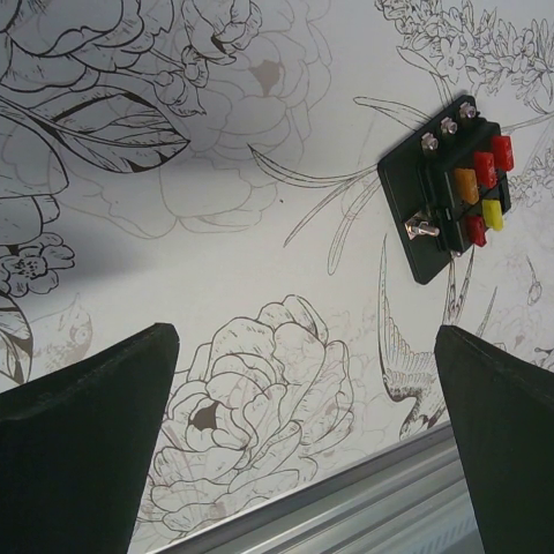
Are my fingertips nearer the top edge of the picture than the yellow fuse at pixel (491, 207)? no
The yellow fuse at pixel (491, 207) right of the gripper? yes
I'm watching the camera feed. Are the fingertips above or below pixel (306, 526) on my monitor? above
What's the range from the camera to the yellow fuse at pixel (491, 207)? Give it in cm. 24.4
